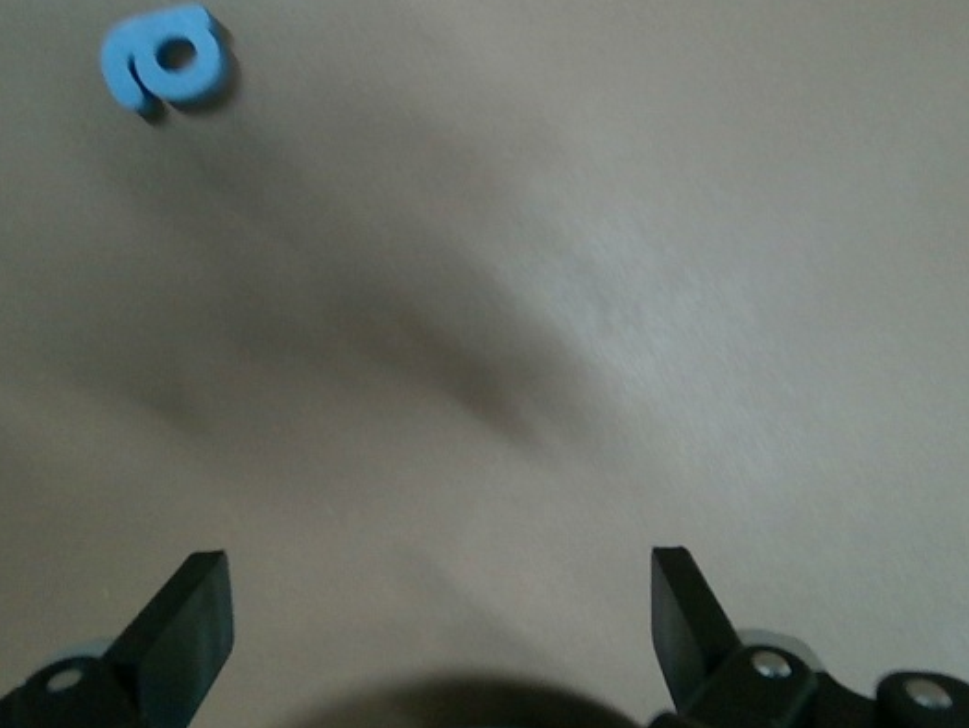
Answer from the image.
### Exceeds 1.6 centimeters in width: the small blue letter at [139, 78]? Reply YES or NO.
YES.

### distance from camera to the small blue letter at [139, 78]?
20.1 centimeters.

